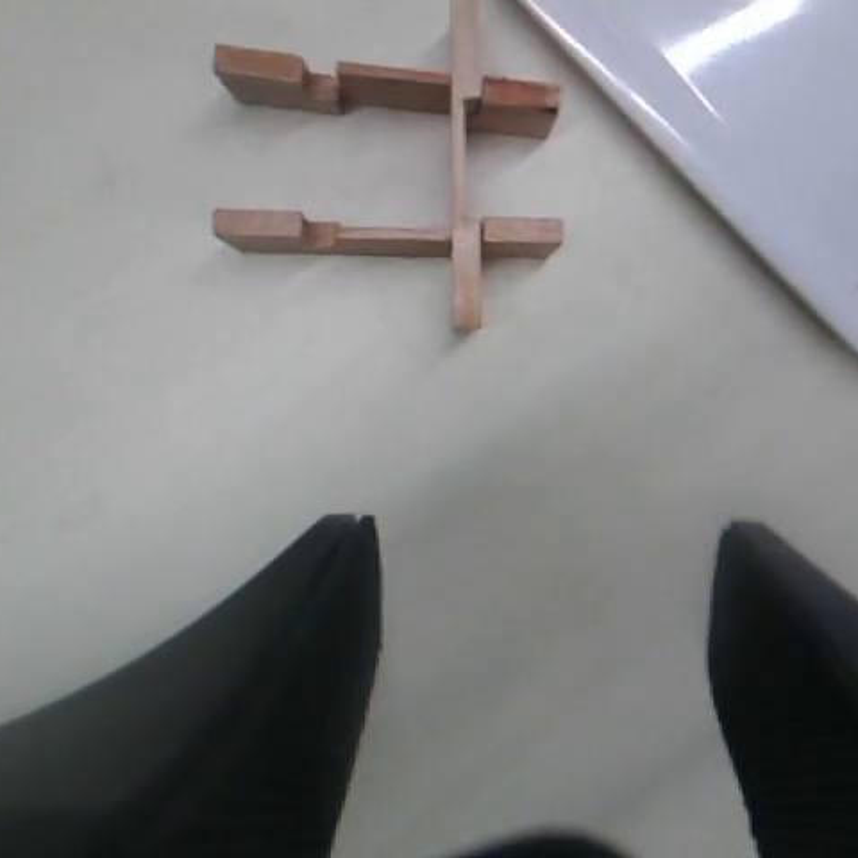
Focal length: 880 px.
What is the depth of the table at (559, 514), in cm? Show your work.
True size: about 19.2 cm
Opposite edges: (559, 58), (559, 823)
Size in pixels = 823 - 58 = 765 px
Depth = focal length * true size / size in pixels = 880 * 19.2 / 765 = 22.1 cm
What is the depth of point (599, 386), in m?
0.223
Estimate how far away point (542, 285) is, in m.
0.220
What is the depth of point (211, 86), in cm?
21.0
